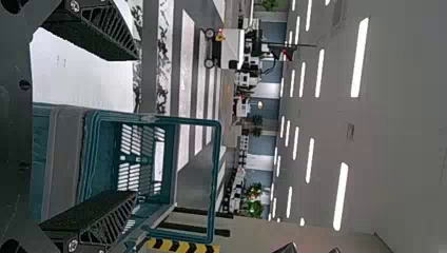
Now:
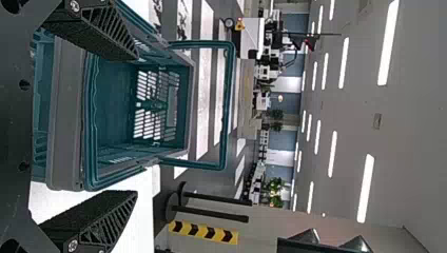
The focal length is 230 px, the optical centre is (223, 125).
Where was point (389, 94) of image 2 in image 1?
[361, 107]
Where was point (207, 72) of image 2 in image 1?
[188, 84]
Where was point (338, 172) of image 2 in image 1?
[316, 178]
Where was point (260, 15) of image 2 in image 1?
[240, 24]
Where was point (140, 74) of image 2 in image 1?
[125, 127]
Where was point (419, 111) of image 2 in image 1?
[387, 124]
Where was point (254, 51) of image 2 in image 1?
[235, 61]
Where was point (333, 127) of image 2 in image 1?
[310, 134]
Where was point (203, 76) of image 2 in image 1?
[184, 87]
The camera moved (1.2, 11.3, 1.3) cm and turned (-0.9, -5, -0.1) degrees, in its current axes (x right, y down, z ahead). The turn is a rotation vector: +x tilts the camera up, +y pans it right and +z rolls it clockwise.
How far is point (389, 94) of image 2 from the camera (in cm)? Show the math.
In image 1: (361, 107)
Lens distortion: small
Without the rotation = (361, 107) rotated by (0.9, 5, 0.1) degrees = (390, 102)
Shift in y = 102 − 94 = 8 px, too small to triangulate
Depth ≈ 335.0 cm
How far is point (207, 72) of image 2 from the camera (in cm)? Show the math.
In image 1: (188, 84)
Lens distortion: small
Without the rotation = (188, 84) rotated by (0.9, 5, 0.1) degrees = (208, 81)
Shift in y = 81 − 72 = 9 px, too small to triangulate
Depth ≈ 345.5 cm
